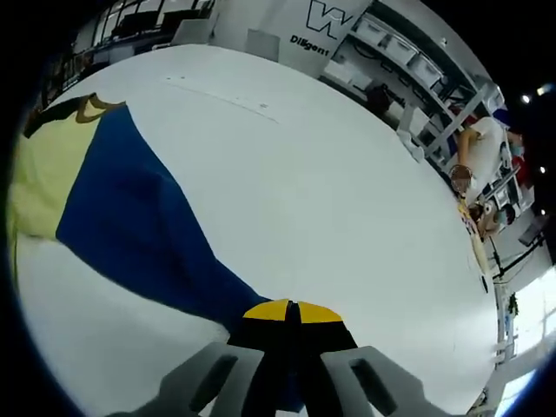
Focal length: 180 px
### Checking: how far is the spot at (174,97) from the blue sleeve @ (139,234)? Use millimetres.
248mm.

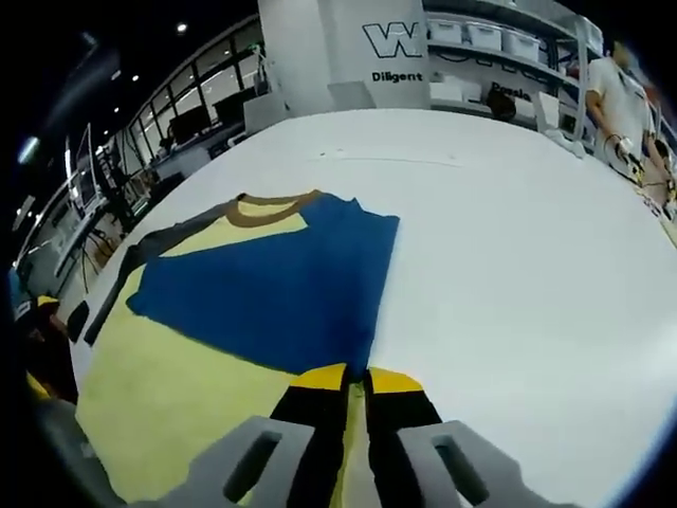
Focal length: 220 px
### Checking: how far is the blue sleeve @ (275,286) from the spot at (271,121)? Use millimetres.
2232mm.

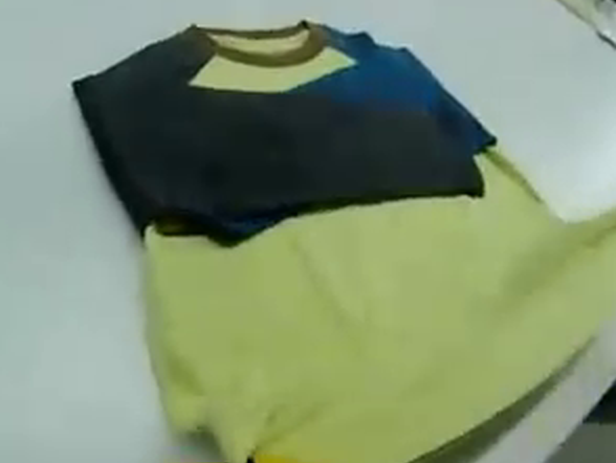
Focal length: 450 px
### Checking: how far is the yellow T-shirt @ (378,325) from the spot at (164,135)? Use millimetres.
184mm.

